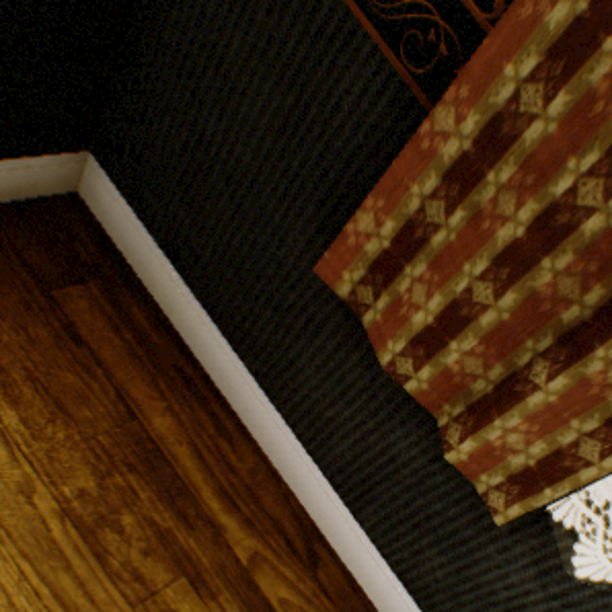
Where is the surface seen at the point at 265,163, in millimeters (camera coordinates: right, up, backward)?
(-83, 323, -1712)

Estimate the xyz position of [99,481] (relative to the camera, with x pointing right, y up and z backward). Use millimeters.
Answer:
(-538, -473, -1769)

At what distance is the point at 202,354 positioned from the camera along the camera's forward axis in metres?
2.12

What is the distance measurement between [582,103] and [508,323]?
388 millimetres

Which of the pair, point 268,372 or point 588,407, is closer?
point 588,407

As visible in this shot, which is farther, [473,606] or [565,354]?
[473,606]

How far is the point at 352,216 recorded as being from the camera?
1562 mm

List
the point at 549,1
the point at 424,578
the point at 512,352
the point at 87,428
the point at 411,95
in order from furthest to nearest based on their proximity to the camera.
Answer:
1. the point at 87,428
2. the point at 424,578
3. the point at 411,95
4. the point at 512,352
5. the point at 549,1

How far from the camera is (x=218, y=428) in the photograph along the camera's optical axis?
203 centimetres

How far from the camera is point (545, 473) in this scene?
123 cm

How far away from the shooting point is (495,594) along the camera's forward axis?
1541 mm

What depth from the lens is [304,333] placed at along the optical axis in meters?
1.78

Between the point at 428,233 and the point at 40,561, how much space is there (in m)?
1.18

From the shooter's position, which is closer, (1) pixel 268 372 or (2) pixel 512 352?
(2) pixel 512 352

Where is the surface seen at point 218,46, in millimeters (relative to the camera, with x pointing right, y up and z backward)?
(-184, 573, -1718)

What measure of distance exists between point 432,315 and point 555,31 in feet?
1.71

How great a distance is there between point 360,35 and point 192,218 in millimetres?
749

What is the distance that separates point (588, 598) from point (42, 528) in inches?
52.1

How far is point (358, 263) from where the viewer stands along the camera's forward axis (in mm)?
1452

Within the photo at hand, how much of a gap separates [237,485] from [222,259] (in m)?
0.65

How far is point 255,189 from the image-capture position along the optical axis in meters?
1.76

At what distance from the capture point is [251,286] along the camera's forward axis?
1.88 m

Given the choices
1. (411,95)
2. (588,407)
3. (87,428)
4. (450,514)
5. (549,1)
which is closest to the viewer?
(549,1)
